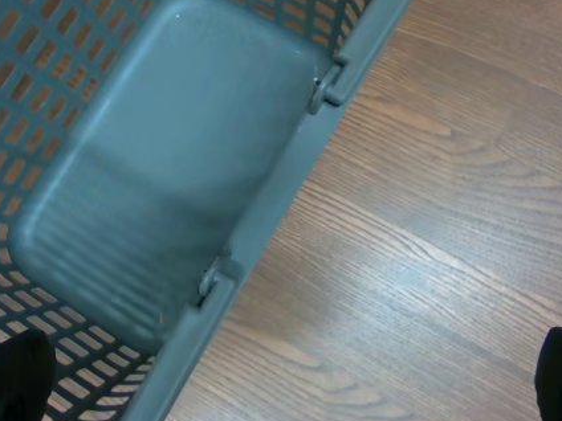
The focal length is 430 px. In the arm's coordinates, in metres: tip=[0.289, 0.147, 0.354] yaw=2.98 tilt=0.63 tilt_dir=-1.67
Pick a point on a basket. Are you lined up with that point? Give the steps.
Basket: at (102, 101)
Where the gripper would land, going straight down: (298, 294)
Offset right in the picture ≈ -0.214 m
Offset up in the picture ≈ 0.206 m
Picture right, in the arm's axes = (cos(yaw), sin(yaw)) = (cos(2.98), sin(2.98)) = (-0.987, 0.161)
Picture up, in the arm's axes = (-sin(yaw), cos(yaw)) = (-0.161, -0.987)
Move = offset right * picture right + offset up * picture up = -0.214 * (-0.987, 0.161) + 0.206 * (-0.161, -0.987) = (0.178, -0.238) m
Goal = tip + move = (0.289, 0.147) + (0.178, -0.238) = (0.467, -0.091) m
Length of the move = sqrt(0.178^2 + (-0.238)^2) = 0.297 m
Lined up (within 0.02 m)? 0.297 >= 0.02, so no
